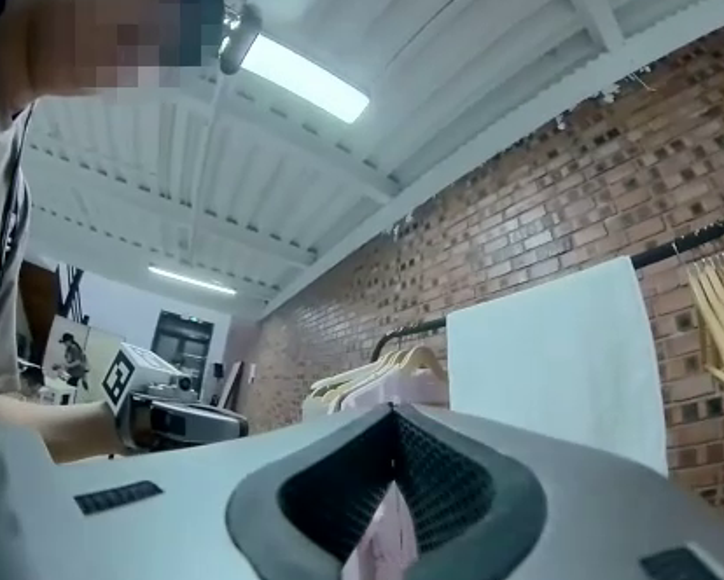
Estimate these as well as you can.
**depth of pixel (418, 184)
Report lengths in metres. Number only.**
1.641

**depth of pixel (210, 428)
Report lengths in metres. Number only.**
0.229

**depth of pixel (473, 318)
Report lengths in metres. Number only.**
0.565

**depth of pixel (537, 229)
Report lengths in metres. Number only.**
0.875

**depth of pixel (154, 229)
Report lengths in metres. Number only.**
2.874

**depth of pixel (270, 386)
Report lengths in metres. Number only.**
3.149

